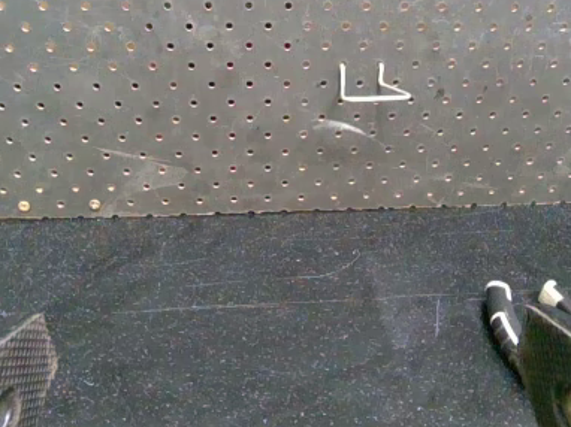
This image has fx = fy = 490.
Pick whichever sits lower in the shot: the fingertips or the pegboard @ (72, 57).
the fingertips
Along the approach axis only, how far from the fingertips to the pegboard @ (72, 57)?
approx. 23.5 centimetres
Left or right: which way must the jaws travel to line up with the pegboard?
left
